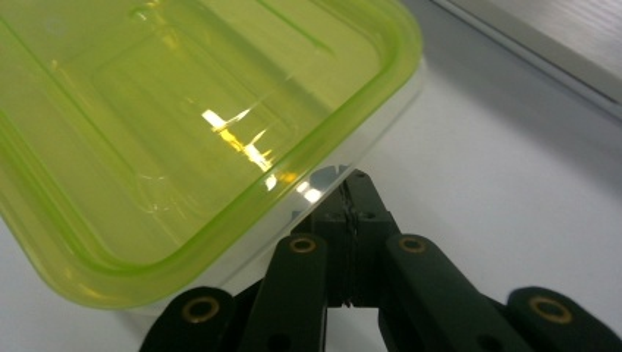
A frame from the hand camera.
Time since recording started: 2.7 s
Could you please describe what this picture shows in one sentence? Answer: A black robotic gripper with its jaws closed is next to a clear plastic container with a translucent green lid, on a pale surface.
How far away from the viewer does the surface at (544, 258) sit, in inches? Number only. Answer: 4.8
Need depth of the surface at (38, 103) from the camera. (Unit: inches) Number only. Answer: 5.1
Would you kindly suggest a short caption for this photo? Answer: Gripper beside a green-lidded container
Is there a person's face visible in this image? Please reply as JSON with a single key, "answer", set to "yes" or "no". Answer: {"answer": "no"}
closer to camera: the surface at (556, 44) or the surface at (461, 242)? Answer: surface at (461, 242)
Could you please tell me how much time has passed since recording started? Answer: 2.7 s
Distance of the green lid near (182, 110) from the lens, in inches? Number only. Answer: 5.3
